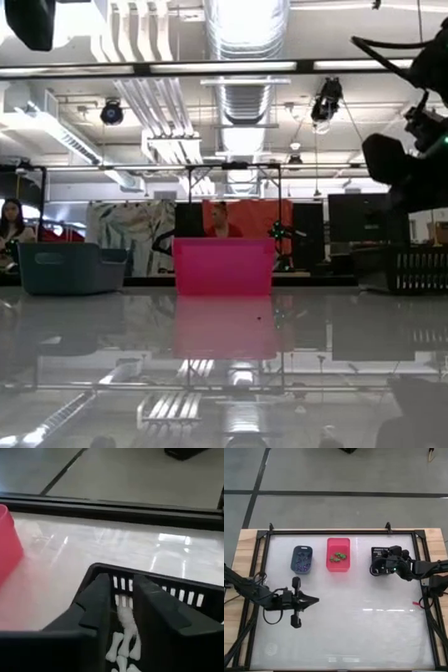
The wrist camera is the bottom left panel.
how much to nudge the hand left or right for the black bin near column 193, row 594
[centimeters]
right 6.1 cm
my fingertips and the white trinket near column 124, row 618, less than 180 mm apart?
yes
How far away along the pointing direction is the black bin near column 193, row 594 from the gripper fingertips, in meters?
0.057 m
